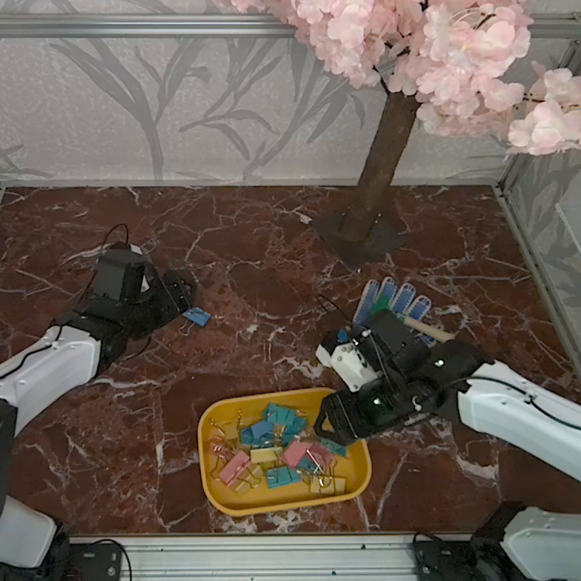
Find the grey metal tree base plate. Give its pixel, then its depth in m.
(357, 229), 1.097 m
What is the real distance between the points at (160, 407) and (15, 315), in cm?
34.8
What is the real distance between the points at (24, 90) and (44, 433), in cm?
64.7
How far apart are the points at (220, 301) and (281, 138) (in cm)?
39.1
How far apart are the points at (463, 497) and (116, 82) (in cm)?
93.7
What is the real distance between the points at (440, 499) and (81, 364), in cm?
58.7
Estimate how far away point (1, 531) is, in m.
0.539
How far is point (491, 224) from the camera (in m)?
1.170
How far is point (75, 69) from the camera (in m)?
1.051
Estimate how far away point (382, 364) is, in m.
0.667
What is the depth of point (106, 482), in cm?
83.2
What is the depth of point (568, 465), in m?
0.492
